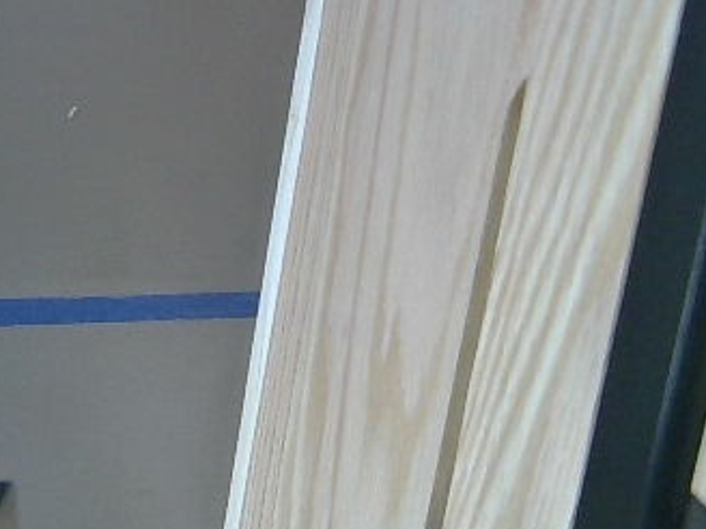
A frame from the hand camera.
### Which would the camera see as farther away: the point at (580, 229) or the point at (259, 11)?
The point at (259, 11)

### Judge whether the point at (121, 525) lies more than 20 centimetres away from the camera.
Yes

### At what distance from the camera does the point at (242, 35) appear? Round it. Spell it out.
Thirty-five centimetres

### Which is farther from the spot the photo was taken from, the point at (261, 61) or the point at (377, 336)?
The point at (261, 61)

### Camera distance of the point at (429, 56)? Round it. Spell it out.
Twenty-seven centimetres

